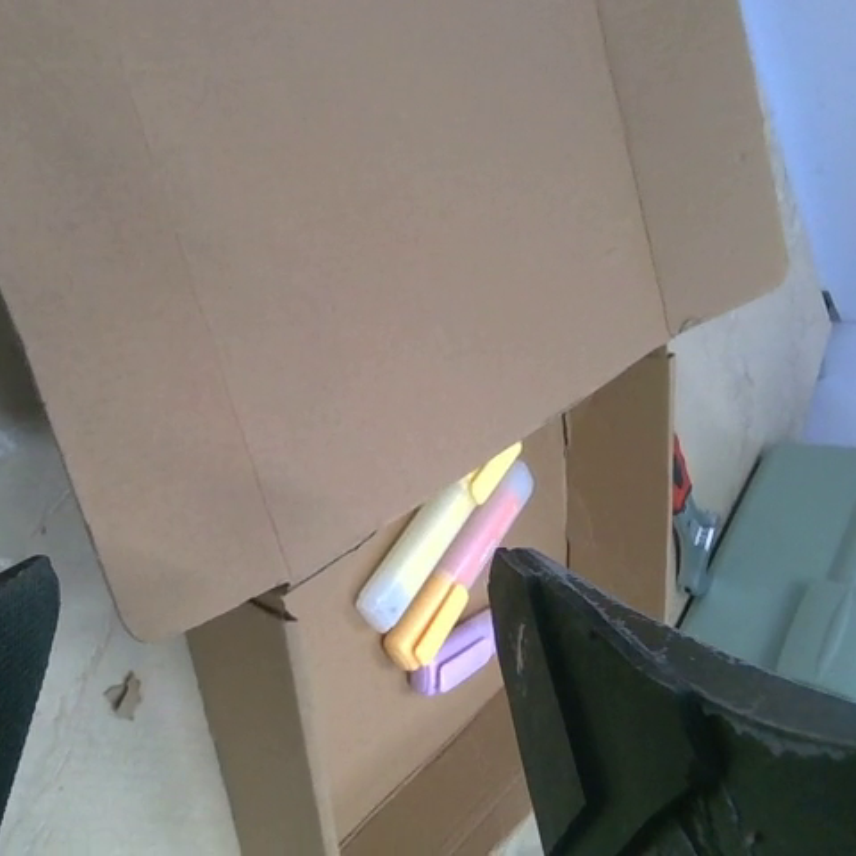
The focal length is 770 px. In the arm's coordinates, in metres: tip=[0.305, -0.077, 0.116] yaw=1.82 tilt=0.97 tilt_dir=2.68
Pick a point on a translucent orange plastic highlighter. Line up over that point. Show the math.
Translucent orange plastic highlighter: pixel (437, 607)
Spot straight below the gripper: (160, 515)
Offset right in the picture ~ 0.175 m
Offset up in the picture ~ -0.086 m
Picture right, in the arm's axes = (cos(yaw), sin(yaw)) = (cos(1.82), sin(1.82)) = (-0.247, 0.969)
Picture up, in the arm's axes = (-sin(yaw), cos(yaw)) = (-0.969, -0.247)
Move = offset right * picture right + offset up * picture up = 0.175 * (-0.247, 0.969) + (-0.086) * (-0.969, -0.247) = (0.040, 0.191) m
Goal = tip + move = (0.305, -0.077) + (0.040, 0.191) = (0.345, 0.114) m
Distance to move = sqrt(0.040**2 + 0.191**2) = 0.195 m
Lined up before the move (within 0.02 m)? 0.195 >= 0.02, so no
